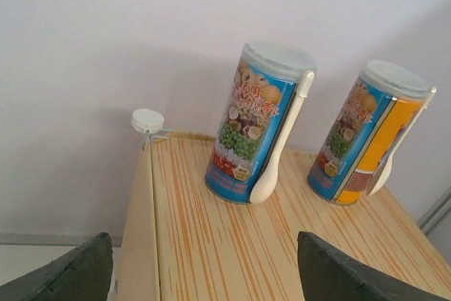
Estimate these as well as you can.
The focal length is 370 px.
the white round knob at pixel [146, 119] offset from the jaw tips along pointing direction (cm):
24.6
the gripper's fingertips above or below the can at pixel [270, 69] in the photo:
below
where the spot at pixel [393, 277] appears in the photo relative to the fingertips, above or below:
below
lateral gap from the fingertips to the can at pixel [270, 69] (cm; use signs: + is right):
5.1
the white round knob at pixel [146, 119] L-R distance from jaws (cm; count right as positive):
-6.6
